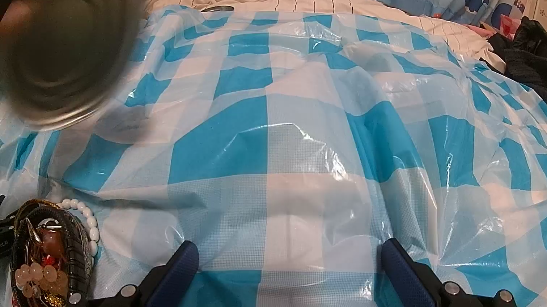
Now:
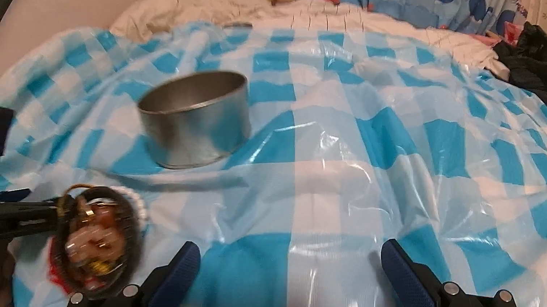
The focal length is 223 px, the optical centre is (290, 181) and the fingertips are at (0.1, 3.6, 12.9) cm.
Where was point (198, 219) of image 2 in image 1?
[151, 244]
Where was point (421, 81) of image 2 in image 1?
[421, 68]
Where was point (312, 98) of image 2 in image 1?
[293, 85]
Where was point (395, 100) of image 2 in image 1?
[392, 89]
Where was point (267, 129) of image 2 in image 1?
[234, 128]
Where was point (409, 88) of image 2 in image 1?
[409, 75]
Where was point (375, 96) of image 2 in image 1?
[368, 85]
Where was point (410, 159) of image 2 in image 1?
[409, 172]
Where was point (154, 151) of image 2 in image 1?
[108, 156]
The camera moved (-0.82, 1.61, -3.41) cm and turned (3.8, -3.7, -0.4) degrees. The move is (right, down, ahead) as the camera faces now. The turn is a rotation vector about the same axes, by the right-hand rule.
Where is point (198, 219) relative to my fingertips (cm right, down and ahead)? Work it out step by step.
In image 1: (151, 244)
Lens distortion: too large to triangulate
Depth: about 14.0 cm
Right of the camera: about -6.2 cm
Down from the camera: about 2.6 cm
From the fingertips = (right, down, depth) - fingertips = (-6.2, 2.6, 14.0) - (0.1, 3.6, 12.9) = (-6.3, -1.0, 1.1) cm
Would the fingertips close on that exact spot? no
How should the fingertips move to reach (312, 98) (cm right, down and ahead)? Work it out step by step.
In image 1: (293, 85)
Lens distortion: small
Without the rotation = (293, 85) rotated by (-3.8, 3.7, 0.4) degrees = (308, 102)
Disparity in x = 308 - 312 = -4 px, too small to triangulate
Depth: about 19.5 cm
Right of the camera: about 2.0 cm
Down from the camera: about -7.7 cm
From the fingertips = (right, down, depth) - fingertips = (2.0, -7.7, 19.5) - (0.1, 3.6, 12.9) = (1.9, -11.3, 6.6) cm
Would the fingertips close on that exact spot? no
